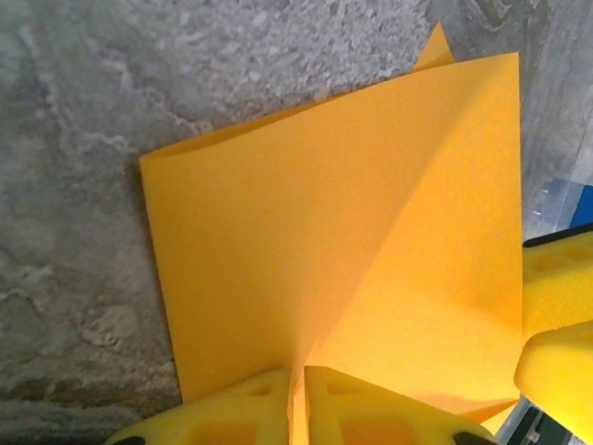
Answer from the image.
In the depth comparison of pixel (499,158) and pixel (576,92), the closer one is pixel (499,158).
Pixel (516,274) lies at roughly 12.6 cm from the camera.
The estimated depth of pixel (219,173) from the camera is 6.2 cm.
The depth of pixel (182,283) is 6.4 cm.
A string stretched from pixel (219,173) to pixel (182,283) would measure 1.7 cm.
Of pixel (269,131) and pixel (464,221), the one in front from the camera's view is pixel (269,131).
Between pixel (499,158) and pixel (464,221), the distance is 1.9 cm.
